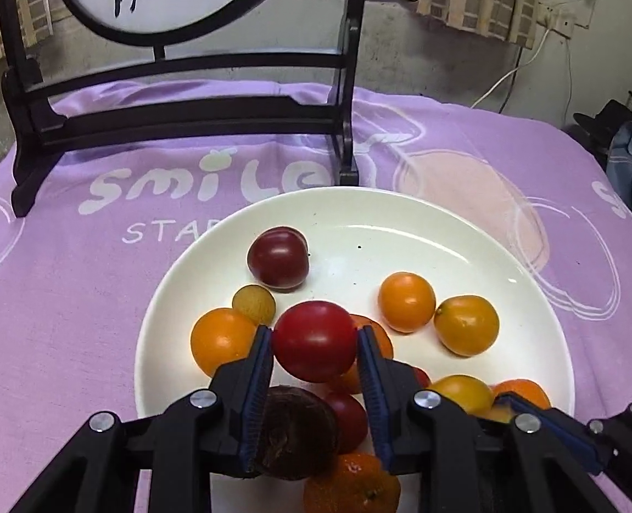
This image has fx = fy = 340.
Query: Find the real distance, not the image one, between point (579,367) and point (190,191). Tell me briefly.
Result: The 3D distance between point (579,367) and point (190,191) comes to 35 cm.
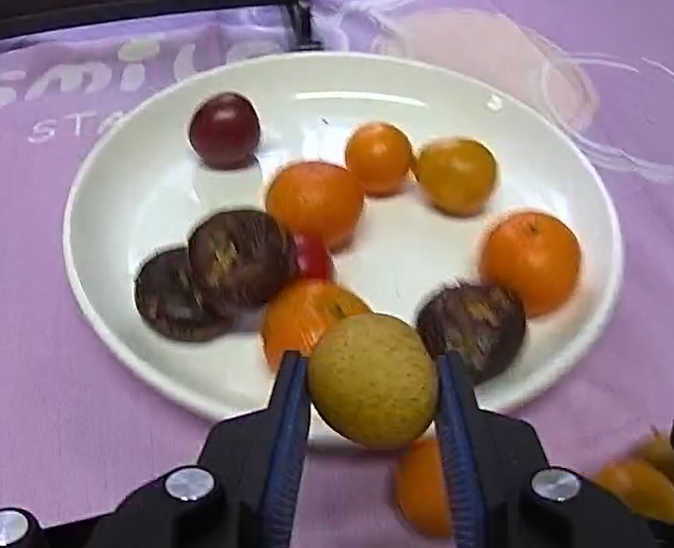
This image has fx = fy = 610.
Query: Find the real distance, not the image one, between point (561,513) and point (396,345). Tell me briefly.
Result: The 3D distance between point (561,513) and point (396,345) comes to 5 cm.
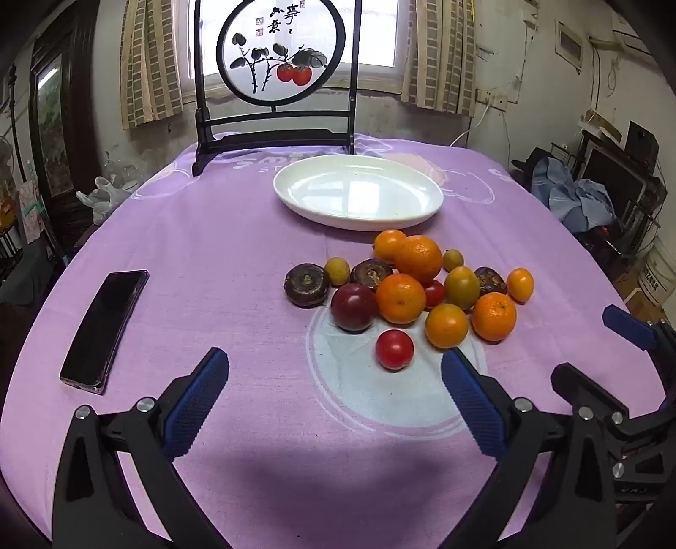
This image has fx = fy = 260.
Query: Find the real distance, not the image one, between point (211,281) and point (144,243). Tell me briefly.
Result: The 3D distance between point (211,281) and point (144,243) comes to 15 cm.
